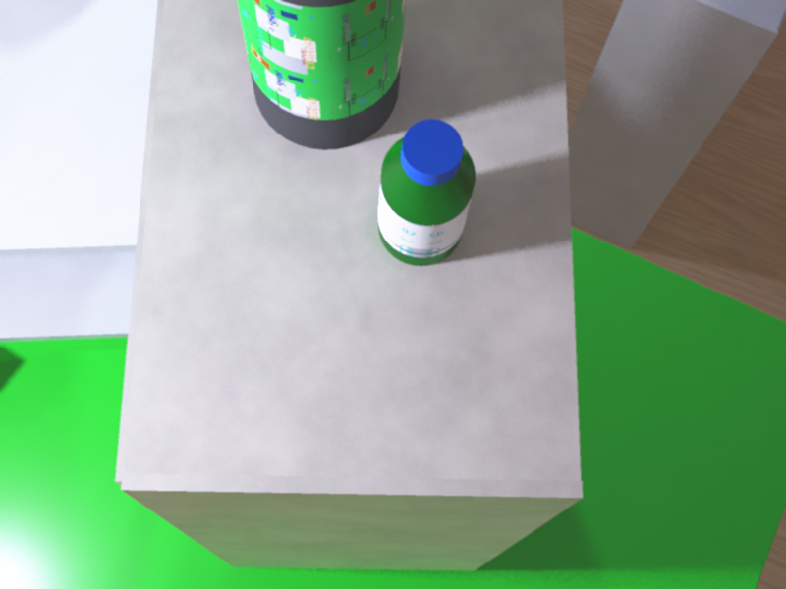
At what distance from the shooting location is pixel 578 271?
1.26 m

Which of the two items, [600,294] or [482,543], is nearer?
[482,543]

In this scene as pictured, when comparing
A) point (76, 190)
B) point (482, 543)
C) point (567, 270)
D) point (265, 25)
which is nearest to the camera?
point (265, 25)

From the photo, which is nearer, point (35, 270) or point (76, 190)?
point (76, 190)

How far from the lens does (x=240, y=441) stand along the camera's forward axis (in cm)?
61.2

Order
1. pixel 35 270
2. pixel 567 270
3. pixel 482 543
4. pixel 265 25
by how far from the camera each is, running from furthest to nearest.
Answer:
pixel 35 270, pixel 482 543, pixel 567 270, pixel 265 25

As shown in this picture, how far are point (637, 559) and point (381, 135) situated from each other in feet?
2.21

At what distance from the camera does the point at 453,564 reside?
1.08m

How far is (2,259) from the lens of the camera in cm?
122.9

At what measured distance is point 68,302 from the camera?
3.992ft

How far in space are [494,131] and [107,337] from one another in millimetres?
677

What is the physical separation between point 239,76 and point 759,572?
31.57 inches

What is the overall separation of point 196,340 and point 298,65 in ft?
0.54

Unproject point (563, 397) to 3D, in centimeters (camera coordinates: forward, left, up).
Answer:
(62.5, -9.5, -5.7)

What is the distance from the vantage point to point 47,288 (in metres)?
1.22

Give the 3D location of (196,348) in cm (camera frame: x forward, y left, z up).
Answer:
(62.7, 11.0, -3.0)

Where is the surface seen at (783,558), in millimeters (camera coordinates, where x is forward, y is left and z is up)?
(2069, -720, -487)

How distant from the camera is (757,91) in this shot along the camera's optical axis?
7.749 ft

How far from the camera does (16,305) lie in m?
1.21

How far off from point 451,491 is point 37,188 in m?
0.53

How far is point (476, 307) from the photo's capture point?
25.17 inches

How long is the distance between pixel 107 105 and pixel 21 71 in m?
0.09

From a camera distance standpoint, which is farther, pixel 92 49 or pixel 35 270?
pixel 35 270
